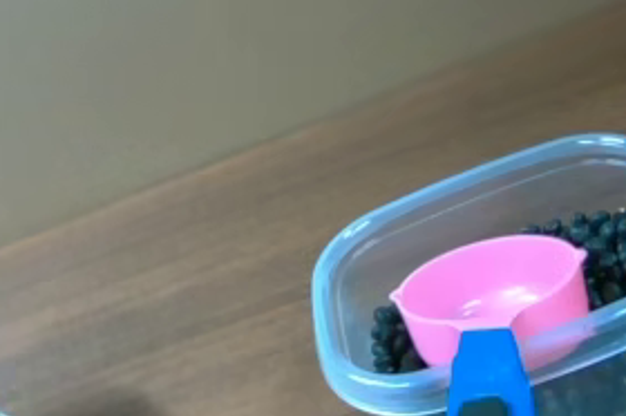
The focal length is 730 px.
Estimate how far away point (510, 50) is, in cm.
62.4
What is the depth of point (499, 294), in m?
0.290
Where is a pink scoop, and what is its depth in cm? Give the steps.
Pixel: (504, 282)
Edge pixels: (404, 322), (581, 265)
Size in pixels = √((581 − 404)² + (322 − 265)²) = 186 px
Real size ≈ 7.0 cm
Distance from the camera = focal length × real size ÷ size in pixels = 730 × 7.0 ÷ 186 = 27.5 cm
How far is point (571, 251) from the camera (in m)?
0.276
